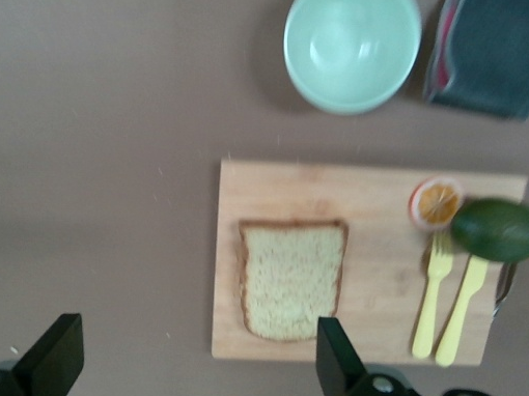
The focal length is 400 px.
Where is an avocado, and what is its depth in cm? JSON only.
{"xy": [498, 229], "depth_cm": 37.8}
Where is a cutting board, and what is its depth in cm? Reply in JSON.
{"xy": [387, 250], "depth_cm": 44.3}
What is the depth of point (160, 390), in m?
0.500
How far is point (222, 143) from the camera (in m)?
0.425
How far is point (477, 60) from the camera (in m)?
0.383
